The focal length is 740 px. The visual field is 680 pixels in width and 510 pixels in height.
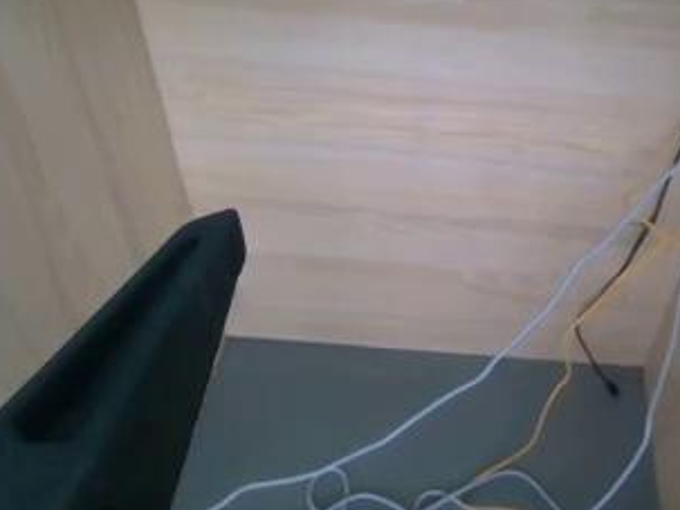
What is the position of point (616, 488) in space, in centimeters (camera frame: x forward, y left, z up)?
(114.7, -44.0, -37.4)

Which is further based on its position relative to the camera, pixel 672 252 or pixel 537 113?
pixel 672 252

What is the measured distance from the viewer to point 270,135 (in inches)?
42.09

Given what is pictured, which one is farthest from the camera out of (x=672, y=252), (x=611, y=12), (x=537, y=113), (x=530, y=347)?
(x=530, y=347)

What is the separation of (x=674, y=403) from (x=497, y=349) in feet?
1.089

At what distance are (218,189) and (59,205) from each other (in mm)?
339

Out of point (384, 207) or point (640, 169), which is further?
point (384, 207)

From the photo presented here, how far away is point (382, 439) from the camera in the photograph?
49.37 inches

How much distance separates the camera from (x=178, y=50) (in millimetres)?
995

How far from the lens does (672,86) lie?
888 mm

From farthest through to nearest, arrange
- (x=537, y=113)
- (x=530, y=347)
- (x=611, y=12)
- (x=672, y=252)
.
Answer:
(x=530, y=347)
(x=672, y=252)
(x=537, y=113)
(x=611, y=12)

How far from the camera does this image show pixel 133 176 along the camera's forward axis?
3.257ft

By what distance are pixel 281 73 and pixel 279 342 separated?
22.20 inches

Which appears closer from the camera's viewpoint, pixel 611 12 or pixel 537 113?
pixel 611 12

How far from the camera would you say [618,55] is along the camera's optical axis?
87.4 centimetres

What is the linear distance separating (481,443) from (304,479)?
0.950 feet

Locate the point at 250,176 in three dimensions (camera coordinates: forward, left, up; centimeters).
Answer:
(113.0, 12.1, 11.2)

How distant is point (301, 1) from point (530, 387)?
29.24 inches

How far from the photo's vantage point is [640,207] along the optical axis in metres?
1.034

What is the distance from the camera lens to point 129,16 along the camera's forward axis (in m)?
0.941

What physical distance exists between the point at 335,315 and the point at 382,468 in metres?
0.272

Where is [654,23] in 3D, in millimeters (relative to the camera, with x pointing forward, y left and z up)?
(838, -367, 271)

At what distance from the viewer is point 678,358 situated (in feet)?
3.566
